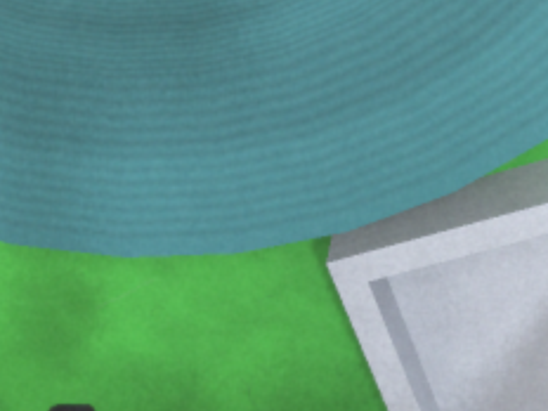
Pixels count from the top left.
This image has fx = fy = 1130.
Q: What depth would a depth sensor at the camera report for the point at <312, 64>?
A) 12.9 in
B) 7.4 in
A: B
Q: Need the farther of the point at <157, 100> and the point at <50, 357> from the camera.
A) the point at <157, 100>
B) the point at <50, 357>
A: B
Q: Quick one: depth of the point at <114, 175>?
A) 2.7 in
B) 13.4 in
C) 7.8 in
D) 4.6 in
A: C
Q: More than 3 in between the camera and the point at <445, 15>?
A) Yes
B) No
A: A
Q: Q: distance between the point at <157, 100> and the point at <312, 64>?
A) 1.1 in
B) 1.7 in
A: A
